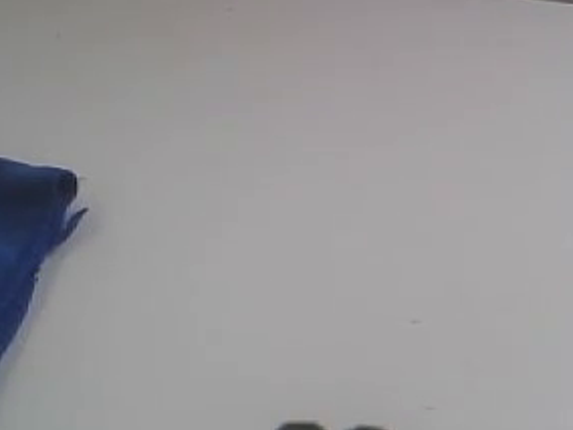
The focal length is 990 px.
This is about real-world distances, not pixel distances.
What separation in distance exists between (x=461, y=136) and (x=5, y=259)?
0.815ft

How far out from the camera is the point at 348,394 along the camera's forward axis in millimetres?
353

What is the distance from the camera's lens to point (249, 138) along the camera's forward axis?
0.505 metres

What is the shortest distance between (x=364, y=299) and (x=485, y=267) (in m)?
0.061

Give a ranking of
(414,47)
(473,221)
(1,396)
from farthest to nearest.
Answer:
1. (414,47)
2. (473,221)
3. (1,396)

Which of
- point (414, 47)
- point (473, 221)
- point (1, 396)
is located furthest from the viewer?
point (414, 47)

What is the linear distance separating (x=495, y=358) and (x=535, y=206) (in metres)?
0.118

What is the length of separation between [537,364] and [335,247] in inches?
4.02

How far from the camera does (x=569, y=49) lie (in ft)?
2.060

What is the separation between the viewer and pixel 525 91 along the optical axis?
0.574 m

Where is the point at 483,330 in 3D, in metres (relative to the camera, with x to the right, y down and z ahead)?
(0.078, 0.046, 0.390)

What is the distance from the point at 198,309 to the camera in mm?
389

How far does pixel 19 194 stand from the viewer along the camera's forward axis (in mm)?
417

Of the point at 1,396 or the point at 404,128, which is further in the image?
the point at 404,128

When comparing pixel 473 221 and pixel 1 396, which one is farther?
pixel 473 221

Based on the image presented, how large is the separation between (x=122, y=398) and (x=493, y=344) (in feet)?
0.469

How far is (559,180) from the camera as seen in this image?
0.491 metres

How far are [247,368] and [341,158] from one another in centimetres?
16.3

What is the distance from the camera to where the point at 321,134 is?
1.682 feet

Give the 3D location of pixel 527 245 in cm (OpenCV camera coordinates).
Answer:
(10.8, 1.4, 44.2)

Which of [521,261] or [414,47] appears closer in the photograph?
[521,261]

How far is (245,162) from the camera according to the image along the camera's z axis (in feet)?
1.588

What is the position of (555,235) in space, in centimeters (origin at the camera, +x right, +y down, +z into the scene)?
(12.3, 0.9, 45.0)
